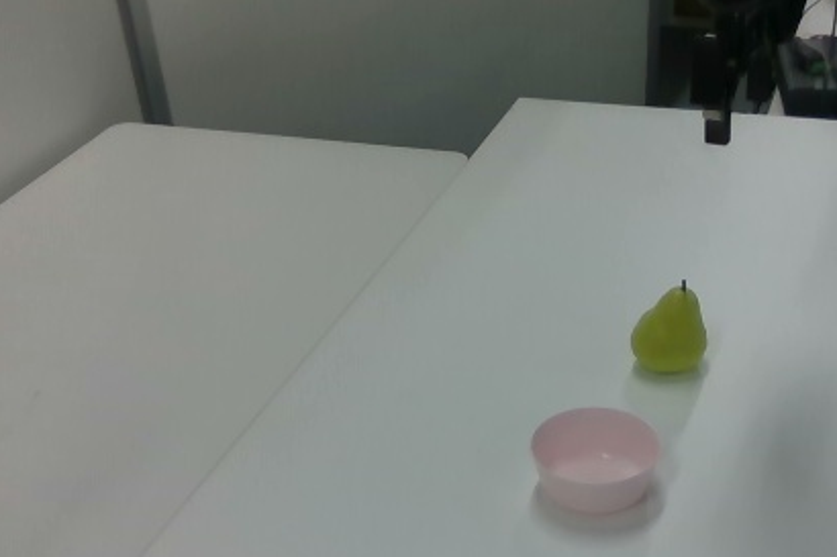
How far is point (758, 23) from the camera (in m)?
1.065
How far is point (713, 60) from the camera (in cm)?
102.3
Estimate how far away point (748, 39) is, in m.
1.047
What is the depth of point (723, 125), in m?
1.076
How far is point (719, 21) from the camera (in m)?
1.034
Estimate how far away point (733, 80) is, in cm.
105.4
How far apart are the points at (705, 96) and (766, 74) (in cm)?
11.8
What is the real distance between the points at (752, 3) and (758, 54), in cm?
10.9
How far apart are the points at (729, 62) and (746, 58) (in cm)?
1.6
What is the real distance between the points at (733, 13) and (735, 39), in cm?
2.3
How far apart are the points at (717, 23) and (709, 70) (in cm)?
4.3
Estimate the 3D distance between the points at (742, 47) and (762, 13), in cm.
5.0
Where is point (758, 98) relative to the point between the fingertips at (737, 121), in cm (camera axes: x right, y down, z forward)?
2.5, -2.7, 2.5
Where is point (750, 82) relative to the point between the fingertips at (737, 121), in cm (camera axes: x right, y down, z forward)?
1.6, -4.0, 1.9
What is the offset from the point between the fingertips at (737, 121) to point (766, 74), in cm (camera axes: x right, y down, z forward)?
2.7, -4.4, 0.6
